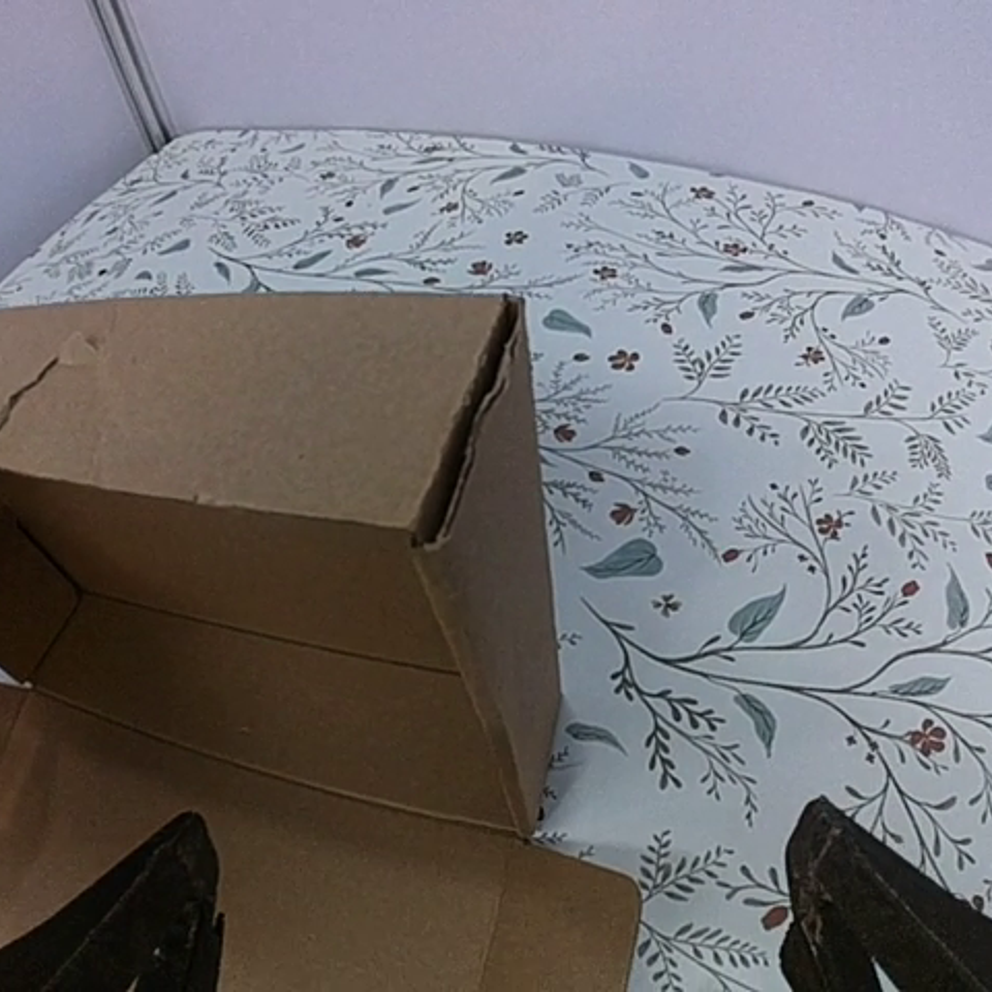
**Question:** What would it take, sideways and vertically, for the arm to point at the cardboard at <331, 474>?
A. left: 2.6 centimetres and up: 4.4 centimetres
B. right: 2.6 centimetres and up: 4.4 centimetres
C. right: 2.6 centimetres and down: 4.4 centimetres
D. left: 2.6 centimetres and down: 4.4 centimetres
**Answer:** A

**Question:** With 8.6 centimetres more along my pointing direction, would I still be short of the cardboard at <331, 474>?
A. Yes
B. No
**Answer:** B

